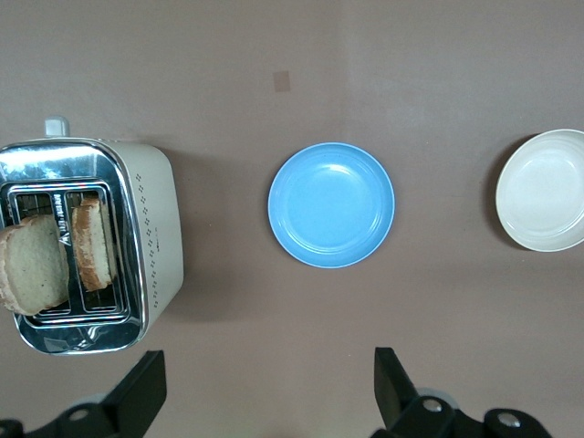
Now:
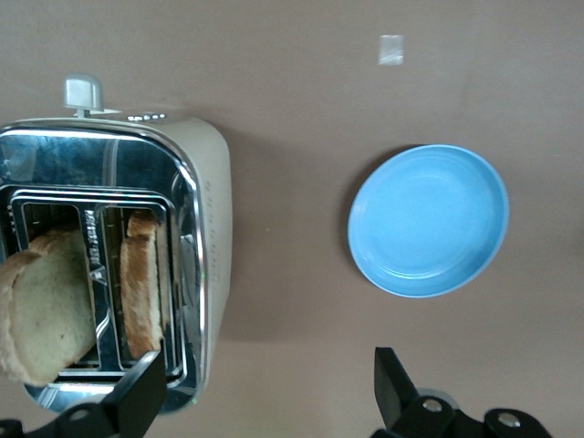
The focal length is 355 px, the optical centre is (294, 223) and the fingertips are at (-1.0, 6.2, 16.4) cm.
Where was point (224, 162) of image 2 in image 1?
[164, 171]
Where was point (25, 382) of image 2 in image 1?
[15, 311]
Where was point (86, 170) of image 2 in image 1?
[53, 168]
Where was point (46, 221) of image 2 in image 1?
[32, 209]
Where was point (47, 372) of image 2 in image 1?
[32, 307]
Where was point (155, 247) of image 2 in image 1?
[100, 215]
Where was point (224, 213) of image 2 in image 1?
[166, 206]
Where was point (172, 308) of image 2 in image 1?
[117, 262]
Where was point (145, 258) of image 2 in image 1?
[88, 215]
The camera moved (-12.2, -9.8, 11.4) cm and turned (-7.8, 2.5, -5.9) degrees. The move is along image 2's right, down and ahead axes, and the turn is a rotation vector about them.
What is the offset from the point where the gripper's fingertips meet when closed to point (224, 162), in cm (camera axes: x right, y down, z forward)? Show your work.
In image 1: (164, 171)
Lens distortion: small
With the camera's turn undone = (164, 171) rotated by (7.8, -2.5, 5.9) degrees = (150, 104)
Shift in x = 150 - 224 = -74 px
Pixels from centre = 150 - 294 = -144 px
Depth = (focal length * move right - pixels from centre * move ahead) / shift = (355 * (-12.2) - (-144) * 11.4) / (-74) = (-4331 - (-1641.6)) / (-74) = -2689.4 / (-74) = 36.3 cm
Right of the camera = (x - centre x) * depth / focal length = (224 - 294) * 36.3 / 355 = -7.2 cm
Down from the camera = (y - centre y) * depth / focal length = (162 - 223) * 36.3 / 355 = -6.2 cm
From the fingertips = (right, down, depth) - fingertips = (-7.2, -6.2, 36.3) - (-1.0, 6.2, 16.4) = (-6.2, -12.4, 19.9) cm
Between the fingers? no
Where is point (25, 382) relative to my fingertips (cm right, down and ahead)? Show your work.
In image 1: (15, 311)
Lens distortion: small
With the camera's turn undone = (15, 311) rotated by (7.8, -2.5, 5.9) degrees = (-11, 233)
Shift in y = 233 - 382 = -149 px
Pixels from centre = 233 - 223 = 10 px
Depth = (focal length * move down - pixels from centre * move ahead) / shift = (355 * (-9.8) - 10 * 11.4) / (-149) = (-3479 - 114) / (-149) = -3593 / (-149) = 24.1 cm
Right of the camera ≈ -18.5 cm
Down from the camera ≈ 11.0 cm
From the fingertips = (right, down, depth) - fingertips = (-18.5, 11.0, 24.1) - (-1.0, 6.2, 16.4) = (-17.5, 4.8, 7.7) cm
Between the fingers? no
